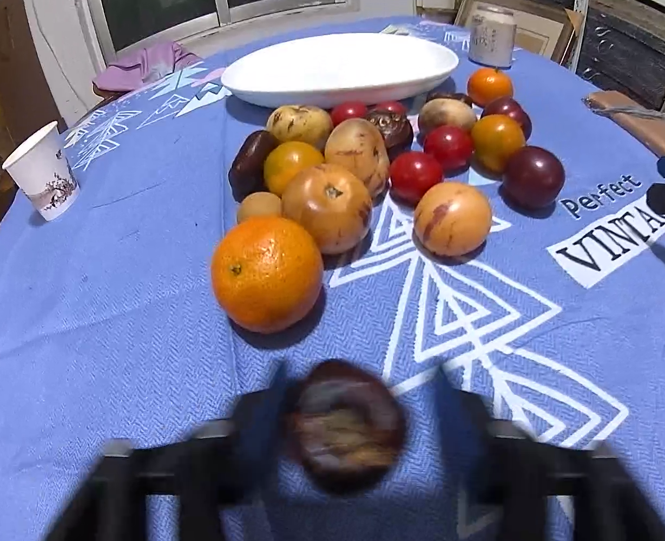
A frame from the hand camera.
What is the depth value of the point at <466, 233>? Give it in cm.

14.3

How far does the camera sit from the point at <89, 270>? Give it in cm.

18.6

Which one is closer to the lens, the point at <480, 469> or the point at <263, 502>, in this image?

point at <480, 469>

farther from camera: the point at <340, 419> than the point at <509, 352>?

No

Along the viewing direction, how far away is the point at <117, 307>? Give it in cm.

16.2

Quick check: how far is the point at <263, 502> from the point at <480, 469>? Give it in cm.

7.7

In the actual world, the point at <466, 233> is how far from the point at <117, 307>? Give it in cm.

19.0

